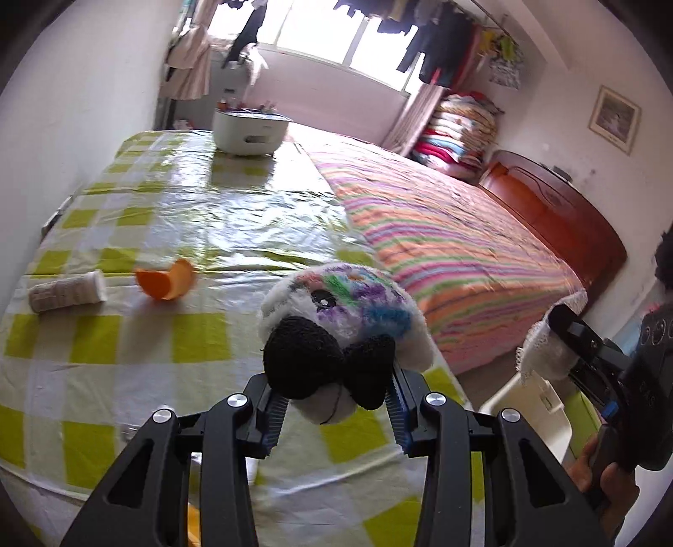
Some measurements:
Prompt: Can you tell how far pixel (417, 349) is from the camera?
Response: Depth: 11.4 centimetres.

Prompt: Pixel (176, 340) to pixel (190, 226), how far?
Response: Roughly 19.0 centimetres.

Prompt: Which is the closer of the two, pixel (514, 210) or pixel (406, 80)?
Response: Looks like pixel (514, 210).

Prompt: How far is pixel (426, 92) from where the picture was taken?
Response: Roughly 211.6 centimetres.

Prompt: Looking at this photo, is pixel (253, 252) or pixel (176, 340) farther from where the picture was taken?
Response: It would be pixel (253, 252).

